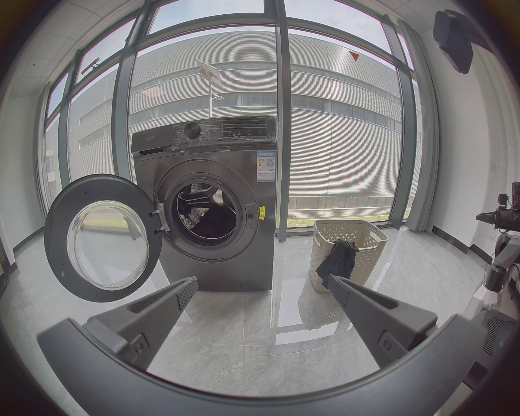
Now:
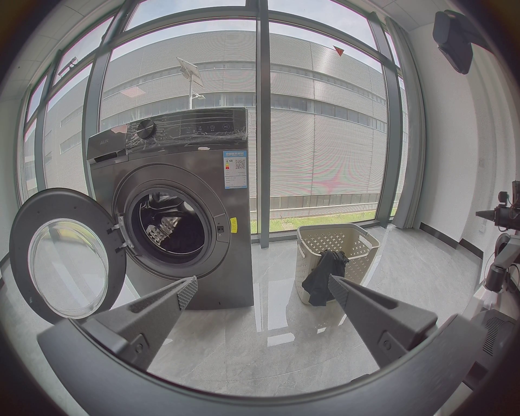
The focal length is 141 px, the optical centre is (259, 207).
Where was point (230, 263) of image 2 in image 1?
[255, 247]
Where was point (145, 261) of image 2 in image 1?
[178, 243]
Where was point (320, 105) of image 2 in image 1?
[337, 105]
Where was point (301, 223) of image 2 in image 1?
[317, 219]
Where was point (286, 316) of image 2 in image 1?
[298, 303]
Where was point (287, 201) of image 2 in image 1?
[303, 202]
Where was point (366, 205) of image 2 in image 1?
[382, 209]
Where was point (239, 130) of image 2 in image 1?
[270, 135]
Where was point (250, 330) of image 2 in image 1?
[267, 311]
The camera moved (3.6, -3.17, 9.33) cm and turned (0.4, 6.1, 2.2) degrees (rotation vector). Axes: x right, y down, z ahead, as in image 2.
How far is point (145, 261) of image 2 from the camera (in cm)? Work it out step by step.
Match in image 1: (178, 243)
Lens distortion: too large to triangulate
Depth ≈ 45.4 cm
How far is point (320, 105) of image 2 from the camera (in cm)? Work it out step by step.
Match in image 1: (337, 105)
Lens distortion: too large to triangulate
Depth ≈ 93.3 cm
